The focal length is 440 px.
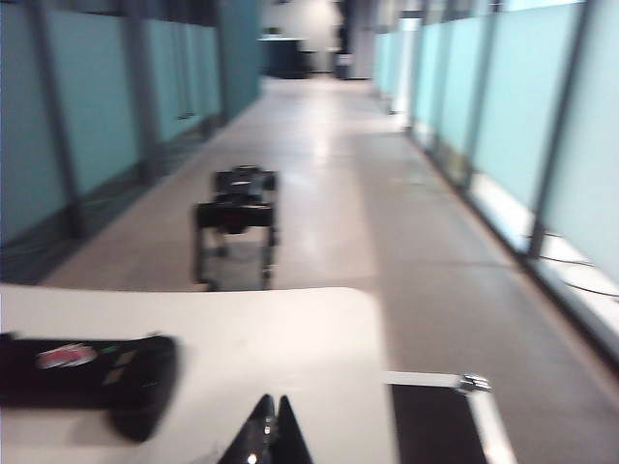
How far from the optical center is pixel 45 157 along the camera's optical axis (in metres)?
2.01

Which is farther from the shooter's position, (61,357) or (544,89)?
(544,89)

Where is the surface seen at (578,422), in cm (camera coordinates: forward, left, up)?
(125.3, -75.0, -54.8)

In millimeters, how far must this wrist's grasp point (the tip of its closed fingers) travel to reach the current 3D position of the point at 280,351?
403

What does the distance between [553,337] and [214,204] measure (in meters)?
1.35

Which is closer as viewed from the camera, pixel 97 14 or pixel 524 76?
pixel 524 76

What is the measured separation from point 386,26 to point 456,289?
4.99 metres

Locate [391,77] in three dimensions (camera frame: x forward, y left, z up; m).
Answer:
(5.623, -0.970, 1.949)

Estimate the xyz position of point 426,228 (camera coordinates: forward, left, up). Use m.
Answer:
(2.540, -0.641, 0.011)

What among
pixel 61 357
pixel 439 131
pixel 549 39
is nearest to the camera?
pixel 61 357

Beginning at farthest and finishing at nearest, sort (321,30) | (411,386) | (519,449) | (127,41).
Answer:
1. (321,30)
2. (127,41)
3. (519,449)
4. (411,386)

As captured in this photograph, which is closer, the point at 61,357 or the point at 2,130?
the point at 61,357

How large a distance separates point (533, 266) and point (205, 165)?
106.86 inches

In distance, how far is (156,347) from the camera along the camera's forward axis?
0.43 meters

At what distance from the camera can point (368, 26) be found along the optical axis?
21.513ft

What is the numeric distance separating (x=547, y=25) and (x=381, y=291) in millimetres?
1388

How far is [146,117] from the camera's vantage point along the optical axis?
3.09 meters

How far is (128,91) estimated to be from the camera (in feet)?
9.23

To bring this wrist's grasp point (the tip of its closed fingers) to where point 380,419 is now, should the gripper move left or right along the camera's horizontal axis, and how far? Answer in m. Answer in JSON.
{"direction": "right", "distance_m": 0.068}

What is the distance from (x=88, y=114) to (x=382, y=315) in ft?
6.11

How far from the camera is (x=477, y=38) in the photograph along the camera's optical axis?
2847 millimetres

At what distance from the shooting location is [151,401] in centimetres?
37.5

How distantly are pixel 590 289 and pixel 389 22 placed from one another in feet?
16.31

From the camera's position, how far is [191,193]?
3.12m

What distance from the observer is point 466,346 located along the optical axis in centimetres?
156.4

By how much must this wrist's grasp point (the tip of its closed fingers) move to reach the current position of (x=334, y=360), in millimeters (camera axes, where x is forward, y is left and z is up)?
(376, -29, -102)

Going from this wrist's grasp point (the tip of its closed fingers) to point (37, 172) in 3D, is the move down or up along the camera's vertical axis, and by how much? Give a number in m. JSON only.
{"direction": "up", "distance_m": 0.295}
